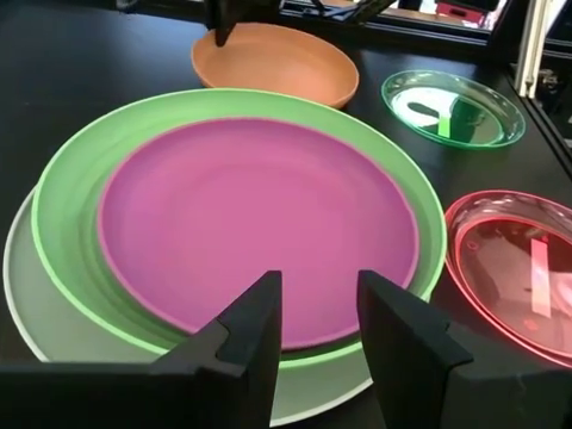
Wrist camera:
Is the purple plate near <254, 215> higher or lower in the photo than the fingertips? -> In the photo, the purple plate near <254, 215> appears higher than the fingertips.
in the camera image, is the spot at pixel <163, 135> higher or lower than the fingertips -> In the camera image, the spot at pixel <163, 135> appears higher than the fingertips.
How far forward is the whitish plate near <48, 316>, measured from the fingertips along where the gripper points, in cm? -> 8.1cm along the approach axis.
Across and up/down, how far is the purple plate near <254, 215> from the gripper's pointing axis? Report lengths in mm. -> Move the gripper 31mm left and 38mm down.
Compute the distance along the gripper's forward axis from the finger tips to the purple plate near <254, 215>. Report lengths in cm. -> Estimated 16.9cm.
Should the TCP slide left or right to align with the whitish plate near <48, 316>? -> My answer: left.
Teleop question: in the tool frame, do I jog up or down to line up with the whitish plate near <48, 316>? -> The gripper should go down.
